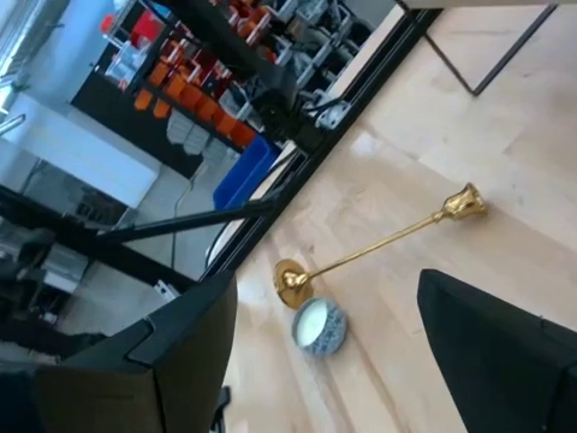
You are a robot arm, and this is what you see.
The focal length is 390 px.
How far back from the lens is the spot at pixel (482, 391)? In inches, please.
3.0 inches.
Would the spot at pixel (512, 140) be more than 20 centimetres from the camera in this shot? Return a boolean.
True
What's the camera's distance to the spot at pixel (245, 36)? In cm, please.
209.6 centimetres.
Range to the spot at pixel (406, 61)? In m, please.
0.629 metres.
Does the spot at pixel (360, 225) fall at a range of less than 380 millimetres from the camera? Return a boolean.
False
